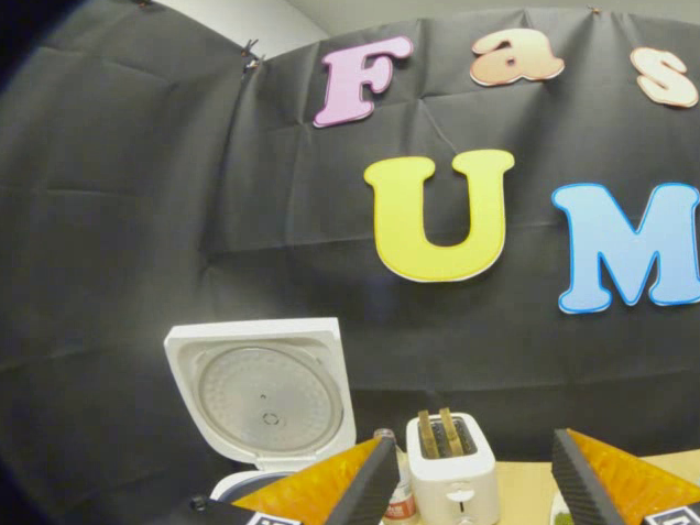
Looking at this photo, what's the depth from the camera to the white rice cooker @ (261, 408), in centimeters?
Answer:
Looks like 48.0 centimeters.
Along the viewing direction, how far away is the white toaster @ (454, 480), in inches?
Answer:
It's 16.1 inches away.
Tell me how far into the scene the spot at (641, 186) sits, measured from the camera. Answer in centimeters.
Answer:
It's roughly 58.7 centimeters from the lens.
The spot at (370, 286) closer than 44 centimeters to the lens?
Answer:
no
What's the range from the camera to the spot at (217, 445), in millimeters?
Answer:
Looks like 478 millimeters.
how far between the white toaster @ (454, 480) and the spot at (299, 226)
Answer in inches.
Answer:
They're about 30.6 inches apart.
